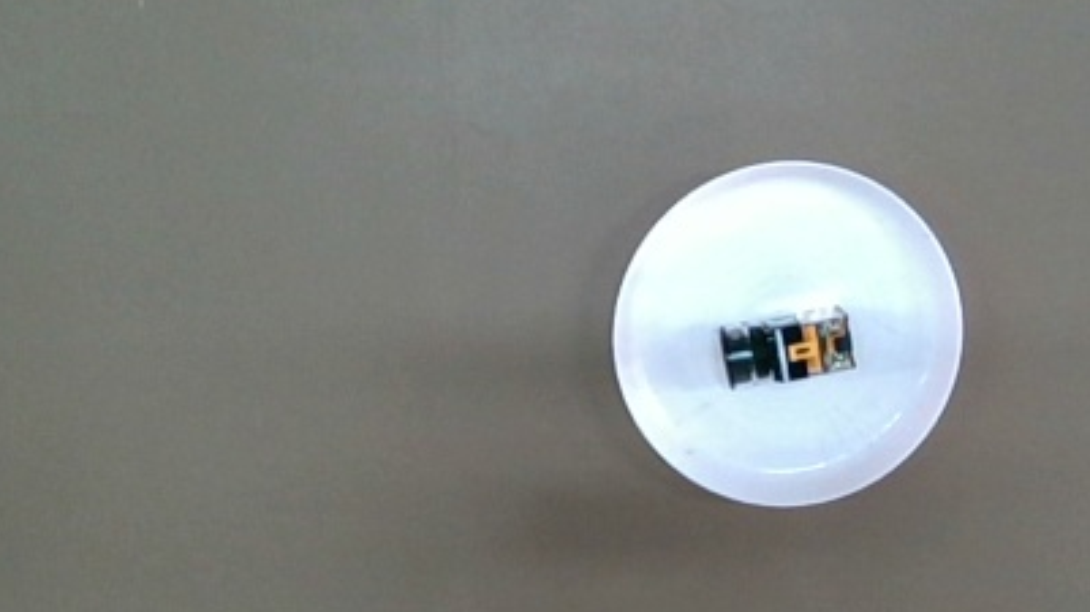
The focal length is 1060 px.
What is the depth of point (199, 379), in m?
0.574
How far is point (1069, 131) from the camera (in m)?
0.560
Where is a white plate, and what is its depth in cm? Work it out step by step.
Pixel: (778, 238)
Edge pixels: (663, 457), (911, 209)
Size in the image = sqrt((911 - 663)^2 + (457 - 209)^2) = 351 px
Physical size ≈ 18.6 cm
Distance = focal length * physical size / size in the image = 1060 * 18.6 / 351 = 56.2 cm
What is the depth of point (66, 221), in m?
0.556
